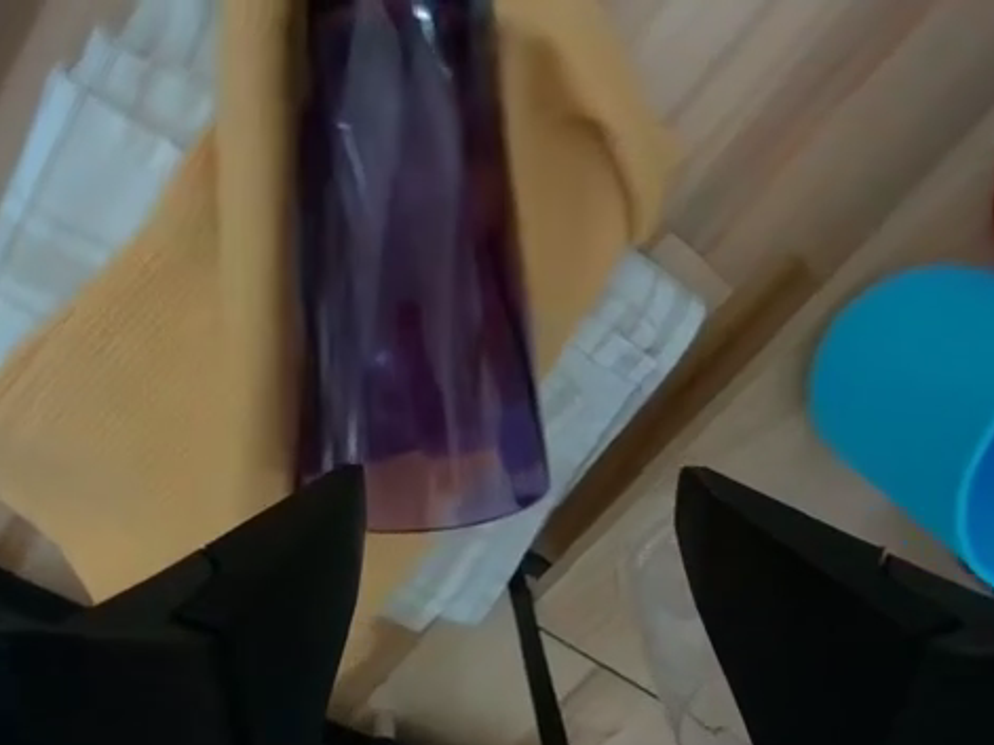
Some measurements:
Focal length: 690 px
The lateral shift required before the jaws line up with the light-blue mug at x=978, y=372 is 5.1 inches to the right.
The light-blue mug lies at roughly 7.3 inches from the camera.
